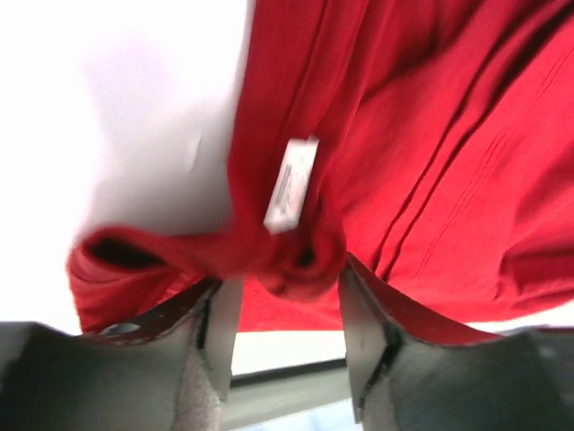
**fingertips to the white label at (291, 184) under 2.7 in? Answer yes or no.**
Yes

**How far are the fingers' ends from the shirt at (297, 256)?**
0.9 cm

